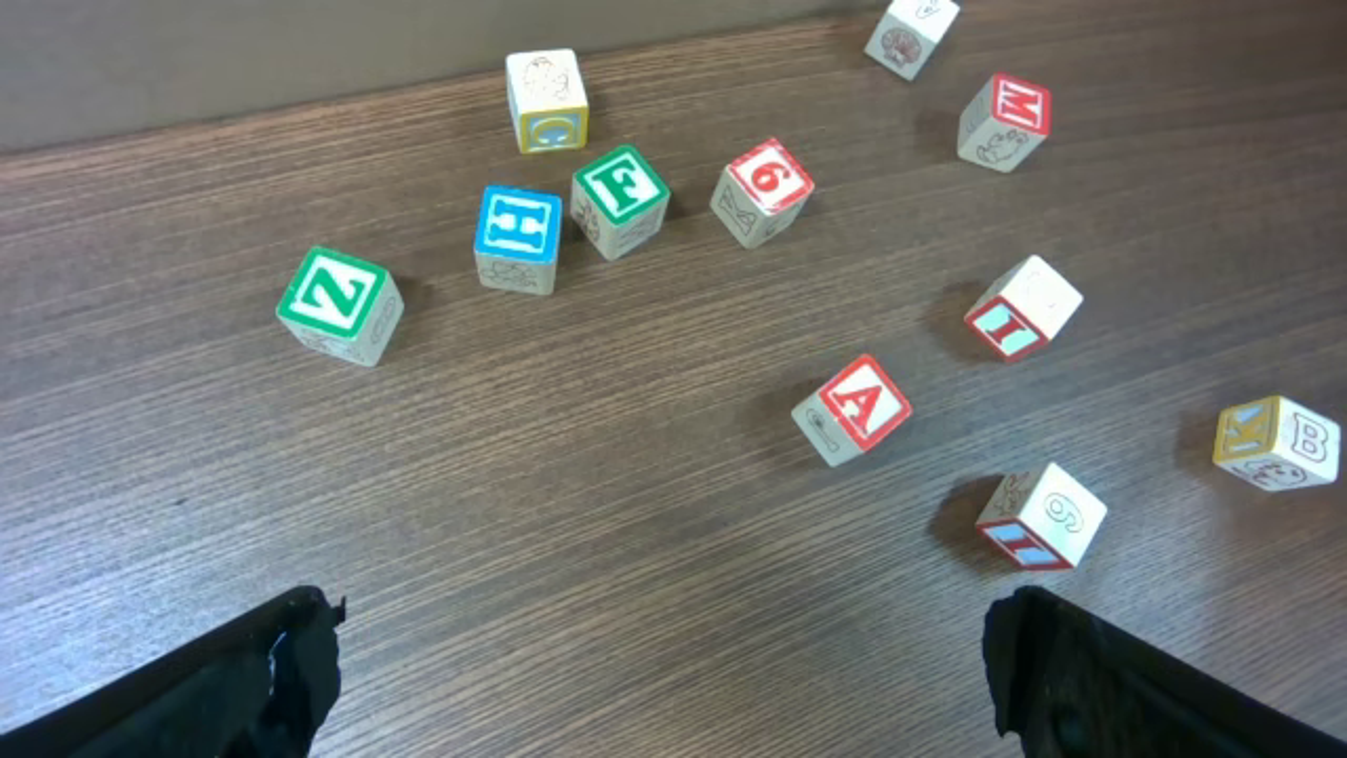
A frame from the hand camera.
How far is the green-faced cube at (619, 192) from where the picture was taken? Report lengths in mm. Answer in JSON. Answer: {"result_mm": 277}
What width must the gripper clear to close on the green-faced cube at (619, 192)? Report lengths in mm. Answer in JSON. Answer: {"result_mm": 39}
